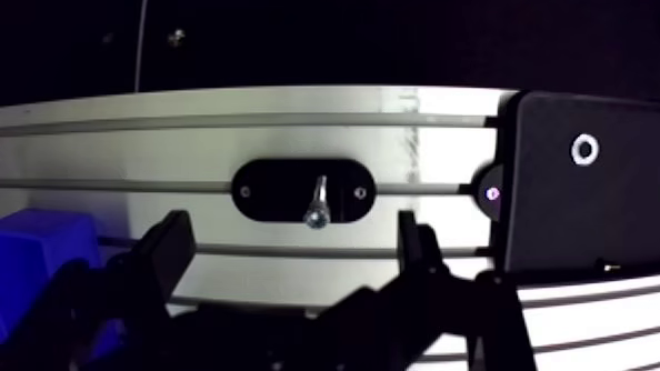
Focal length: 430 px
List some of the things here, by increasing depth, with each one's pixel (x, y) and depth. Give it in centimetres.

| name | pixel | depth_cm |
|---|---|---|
| silver metal bolt | [317, 216] | 26.0 |
| silver metal bolt | [175, 39] | 29.7 |
| metal washer | [578, 159] | 29.8 |
| black oval mount | [266, 190] | 29.9 |
| black oval mount | [487, 187] | 29.9 |
| blue plastic bin | [35, 244] | 31.2 |

